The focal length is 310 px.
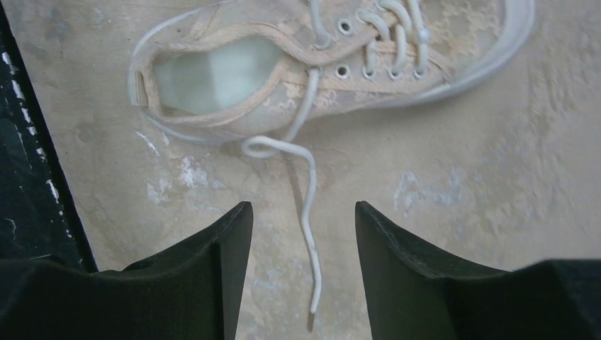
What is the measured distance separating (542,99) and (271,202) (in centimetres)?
23.1

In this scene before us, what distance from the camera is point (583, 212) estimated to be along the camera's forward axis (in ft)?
0.88

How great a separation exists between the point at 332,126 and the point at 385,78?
0.06m

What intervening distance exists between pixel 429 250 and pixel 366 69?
0.373 feet

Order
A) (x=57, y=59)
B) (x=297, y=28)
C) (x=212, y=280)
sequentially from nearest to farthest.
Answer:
(x=212, y=280), (x=297, y=28), (x=57, y=59)

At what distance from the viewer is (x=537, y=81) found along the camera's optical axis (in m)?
0.24

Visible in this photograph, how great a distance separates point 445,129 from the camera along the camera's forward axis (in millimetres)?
239

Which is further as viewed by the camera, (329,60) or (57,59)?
(57,59)

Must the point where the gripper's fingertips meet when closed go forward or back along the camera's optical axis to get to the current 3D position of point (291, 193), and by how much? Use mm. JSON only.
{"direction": "forward", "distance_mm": 85}

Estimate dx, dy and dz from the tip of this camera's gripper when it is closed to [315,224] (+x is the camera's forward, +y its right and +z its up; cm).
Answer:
(9.2, 0.8, -2.4)

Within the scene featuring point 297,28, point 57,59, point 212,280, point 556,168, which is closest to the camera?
point 212,280

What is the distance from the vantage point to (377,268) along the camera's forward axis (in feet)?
0.34

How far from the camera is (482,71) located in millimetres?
187

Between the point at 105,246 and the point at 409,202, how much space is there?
0.24 m

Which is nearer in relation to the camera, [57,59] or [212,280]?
[212,280]

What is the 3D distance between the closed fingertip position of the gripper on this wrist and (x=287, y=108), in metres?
0.05

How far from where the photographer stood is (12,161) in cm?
20.5

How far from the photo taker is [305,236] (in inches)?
9.55

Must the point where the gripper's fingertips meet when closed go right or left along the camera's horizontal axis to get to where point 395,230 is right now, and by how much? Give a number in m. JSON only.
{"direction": "right", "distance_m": 0.032}

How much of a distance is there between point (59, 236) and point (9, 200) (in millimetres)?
39

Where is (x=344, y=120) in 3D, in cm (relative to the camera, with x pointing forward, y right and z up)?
(22.9, 2.9, 4.1)

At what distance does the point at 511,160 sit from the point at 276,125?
0.20m

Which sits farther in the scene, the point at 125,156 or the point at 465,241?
the point at 465,241

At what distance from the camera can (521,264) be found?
271 millimetres

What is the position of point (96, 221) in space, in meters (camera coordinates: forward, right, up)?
(0.223, -0.153, -0.034)

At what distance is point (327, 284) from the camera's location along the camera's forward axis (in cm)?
25.3

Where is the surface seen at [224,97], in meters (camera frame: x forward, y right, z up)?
(0.154, -0.041, 0.039)
